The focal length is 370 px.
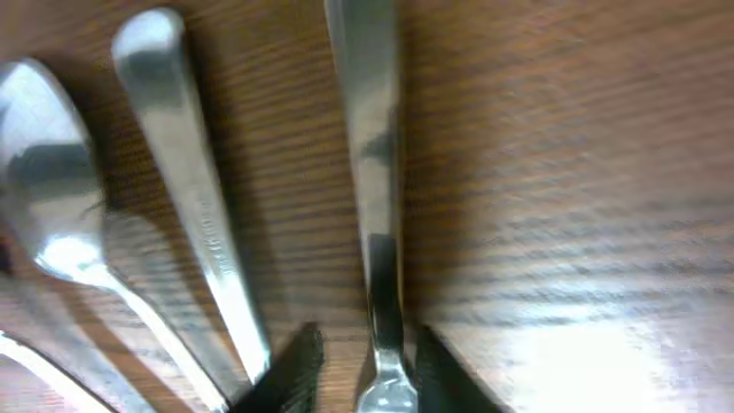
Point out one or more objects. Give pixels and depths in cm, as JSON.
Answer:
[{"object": "spoon", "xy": [47, 196], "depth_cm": 10.5}]

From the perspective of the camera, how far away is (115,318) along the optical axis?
0.399ft

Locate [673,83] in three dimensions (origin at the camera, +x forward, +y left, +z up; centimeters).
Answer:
(7.8, -6.5, 2.6)

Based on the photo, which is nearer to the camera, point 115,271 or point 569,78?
point 569,78

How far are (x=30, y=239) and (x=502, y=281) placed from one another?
0.134 m

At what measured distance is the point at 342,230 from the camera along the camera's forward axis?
0.326 feet

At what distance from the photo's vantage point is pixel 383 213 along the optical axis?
0.094 metres

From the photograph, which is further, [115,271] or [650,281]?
[115,271]

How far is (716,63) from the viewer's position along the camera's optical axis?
7.6 cm

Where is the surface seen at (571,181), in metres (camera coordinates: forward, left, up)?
(0.086, -0.048, 0.005)

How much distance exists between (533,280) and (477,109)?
4.5 centimetres

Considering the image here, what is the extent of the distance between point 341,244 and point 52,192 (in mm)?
84

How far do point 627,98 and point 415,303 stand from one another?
6.9cm

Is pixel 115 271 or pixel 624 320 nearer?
pixel 624 320

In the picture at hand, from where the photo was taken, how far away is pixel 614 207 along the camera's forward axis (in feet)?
0.281

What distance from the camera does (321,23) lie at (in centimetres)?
8.8

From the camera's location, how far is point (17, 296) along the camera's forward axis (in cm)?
12.7

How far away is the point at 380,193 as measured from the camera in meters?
0.093
